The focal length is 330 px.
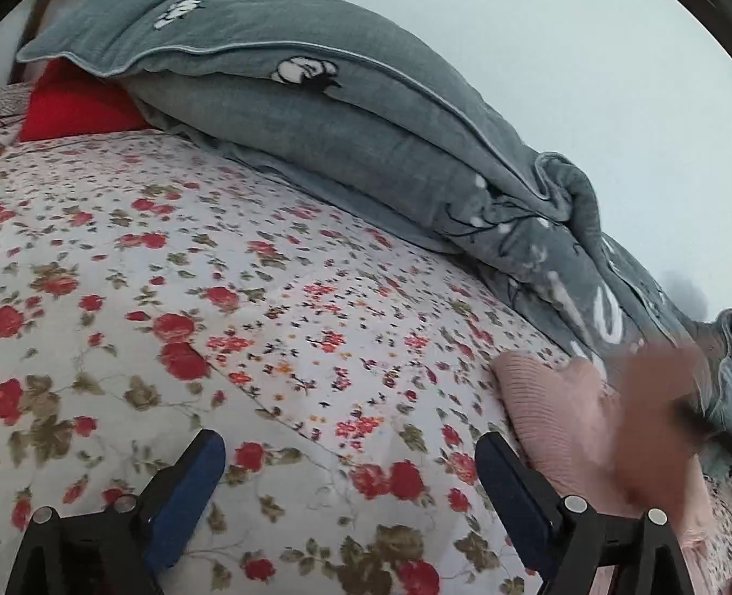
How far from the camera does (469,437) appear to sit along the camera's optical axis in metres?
0.167

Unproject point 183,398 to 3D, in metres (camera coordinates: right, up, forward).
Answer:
(-0.070, -0.036, 0.108)

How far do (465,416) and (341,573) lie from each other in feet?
0.408

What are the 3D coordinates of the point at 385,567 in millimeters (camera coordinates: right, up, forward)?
(8, -89, 84)

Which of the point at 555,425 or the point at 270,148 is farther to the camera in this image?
the point at 270,148

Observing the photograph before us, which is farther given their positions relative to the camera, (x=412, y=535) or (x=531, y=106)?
(x=531, y=106)

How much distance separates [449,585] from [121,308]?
7.30 inches

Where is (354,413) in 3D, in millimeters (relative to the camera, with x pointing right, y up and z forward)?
(-5, -52, 144)

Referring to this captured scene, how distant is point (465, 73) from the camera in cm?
59.8

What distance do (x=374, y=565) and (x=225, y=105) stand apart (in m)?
0.454

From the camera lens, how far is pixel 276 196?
1.156 ft

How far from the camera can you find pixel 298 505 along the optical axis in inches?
3.70

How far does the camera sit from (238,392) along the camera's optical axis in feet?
0.407

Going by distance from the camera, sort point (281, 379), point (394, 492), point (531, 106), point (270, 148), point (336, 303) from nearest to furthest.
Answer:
point (394, 492)
point (281, 379)
point (336, 303)
point (270, 148)
point (531, 106)

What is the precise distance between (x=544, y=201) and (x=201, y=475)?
0.488 meters

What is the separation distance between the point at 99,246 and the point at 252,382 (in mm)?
136

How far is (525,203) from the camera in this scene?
393mm

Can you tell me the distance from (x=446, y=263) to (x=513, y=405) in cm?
26.0

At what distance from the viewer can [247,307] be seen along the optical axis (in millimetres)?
173

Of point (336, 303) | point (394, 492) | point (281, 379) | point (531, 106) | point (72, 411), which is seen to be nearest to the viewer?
point (72, 411)

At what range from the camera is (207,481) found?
80 millimetres

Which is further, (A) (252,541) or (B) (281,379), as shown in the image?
(B) (281,379)

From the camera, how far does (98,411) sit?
83 millimetres
